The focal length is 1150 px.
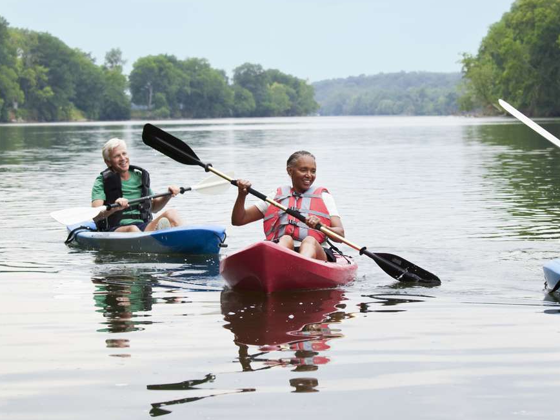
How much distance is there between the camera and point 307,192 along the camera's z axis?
995 centimetres

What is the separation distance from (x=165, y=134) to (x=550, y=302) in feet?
14.1

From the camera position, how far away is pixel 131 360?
6.70 m

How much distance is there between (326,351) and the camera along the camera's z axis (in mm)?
6913

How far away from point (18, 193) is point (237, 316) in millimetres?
13170

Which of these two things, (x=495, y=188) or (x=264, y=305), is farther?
(x=495, y=188)

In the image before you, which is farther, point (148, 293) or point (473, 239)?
point (473, 239)

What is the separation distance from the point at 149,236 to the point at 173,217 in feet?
1.78

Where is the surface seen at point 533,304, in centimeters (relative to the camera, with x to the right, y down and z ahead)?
(189, 70, 862)

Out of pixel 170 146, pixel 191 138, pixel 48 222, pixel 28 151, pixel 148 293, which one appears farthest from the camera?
pixel 191 138

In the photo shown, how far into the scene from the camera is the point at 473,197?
18466mm

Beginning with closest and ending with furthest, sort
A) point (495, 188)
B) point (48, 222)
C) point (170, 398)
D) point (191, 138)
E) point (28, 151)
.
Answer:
point (170, 398)
point (48, 222)
point (495, 188)
point (28, 151)
point (191, 138)

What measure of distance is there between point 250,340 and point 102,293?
8.08 feet

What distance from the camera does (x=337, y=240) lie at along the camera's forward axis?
964 centimetres

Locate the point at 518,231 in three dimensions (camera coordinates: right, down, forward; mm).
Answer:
(2790, 257, 13482)

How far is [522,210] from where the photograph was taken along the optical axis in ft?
52.7

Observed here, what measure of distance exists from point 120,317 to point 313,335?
1540 mm

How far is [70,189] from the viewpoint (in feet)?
70.6

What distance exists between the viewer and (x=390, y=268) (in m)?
9.92

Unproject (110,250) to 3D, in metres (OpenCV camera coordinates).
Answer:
(-1.76, 0.42, 12.05)

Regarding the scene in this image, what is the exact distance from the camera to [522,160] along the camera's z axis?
2918cm

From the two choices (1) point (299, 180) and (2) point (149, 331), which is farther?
(1) point (299, 180)

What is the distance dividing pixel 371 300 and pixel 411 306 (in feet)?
1.50
